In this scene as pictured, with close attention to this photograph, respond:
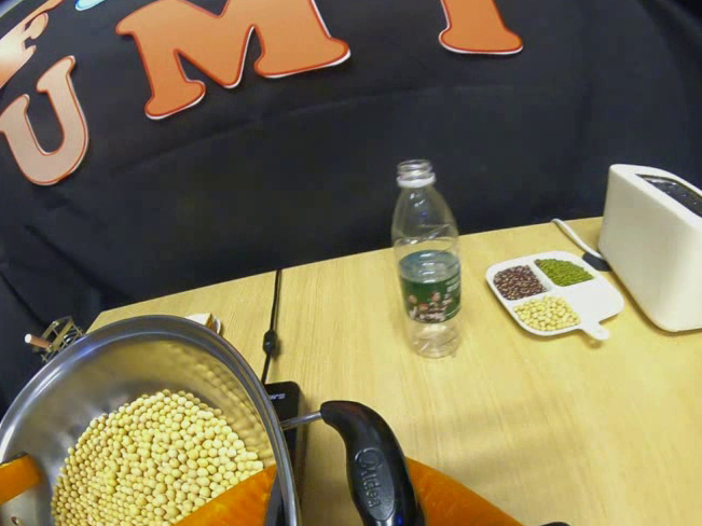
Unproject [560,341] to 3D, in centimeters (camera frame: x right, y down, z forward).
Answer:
(23.0, 8.7, 31.8)

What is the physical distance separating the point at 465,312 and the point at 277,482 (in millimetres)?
348

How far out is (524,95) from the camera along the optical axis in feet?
1.631

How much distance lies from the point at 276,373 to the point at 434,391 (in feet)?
0.602

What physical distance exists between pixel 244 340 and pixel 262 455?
306 mm

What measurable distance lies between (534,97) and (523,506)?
671 mm

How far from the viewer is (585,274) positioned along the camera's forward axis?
0.385 m

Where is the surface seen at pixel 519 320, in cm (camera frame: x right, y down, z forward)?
(18.8, 6.7, 34.7)

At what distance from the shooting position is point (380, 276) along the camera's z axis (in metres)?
0.520

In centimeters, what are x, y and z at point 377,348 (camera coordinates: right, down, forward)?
(3.2, 11.0, 38.2)

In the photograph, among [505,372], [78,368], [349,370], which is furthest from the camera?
[349,370]

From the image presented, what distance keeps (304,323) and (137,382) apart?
0.267 meters

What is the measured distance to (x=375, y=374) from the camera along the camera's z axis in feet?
1.142

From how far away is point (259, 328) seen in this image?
1.501 feet

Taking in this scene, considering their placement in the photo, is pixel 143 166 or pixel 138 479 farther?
pixel 143 166

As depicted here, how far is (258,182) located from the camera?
1.837 ft

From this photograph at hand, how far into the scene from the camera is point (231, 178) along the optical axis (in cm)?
54.8

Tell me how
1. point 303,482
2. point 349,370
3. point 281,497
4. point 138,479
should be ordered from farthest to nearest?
point 349,370 > point 303,482 > point 138,479 > point 281,497

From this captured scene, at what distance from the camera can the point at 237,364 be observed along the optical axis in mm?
144

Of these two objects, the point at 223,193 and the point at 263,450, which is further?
the point at 223,193

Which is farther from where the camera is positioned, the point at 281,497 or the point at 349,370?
the point at 349,370

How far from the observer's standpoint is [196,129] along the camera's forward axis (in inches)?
19.24

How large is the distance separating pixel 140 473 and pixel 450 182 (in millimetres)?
624
